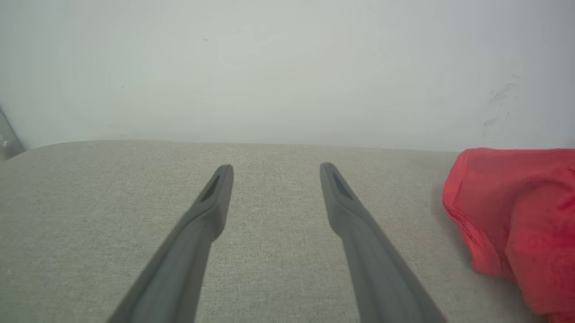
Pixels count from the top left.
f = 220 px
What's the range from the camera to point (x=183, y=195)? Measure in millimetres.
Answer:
Roughly 273 millimetres from the viewpoint.
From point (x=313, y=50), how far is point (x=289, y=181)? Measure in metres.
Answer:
About 0.360 metres apart.
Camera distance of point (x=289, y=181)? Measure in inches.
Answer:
That's 12.5 inches.
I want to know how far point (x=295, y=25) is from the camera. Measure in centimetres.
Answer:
About 49.3 centimetres from the camera.
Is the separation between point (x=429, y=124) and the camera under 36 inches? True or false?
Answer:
true
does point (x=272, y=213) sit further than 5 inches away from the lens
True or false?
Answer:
true
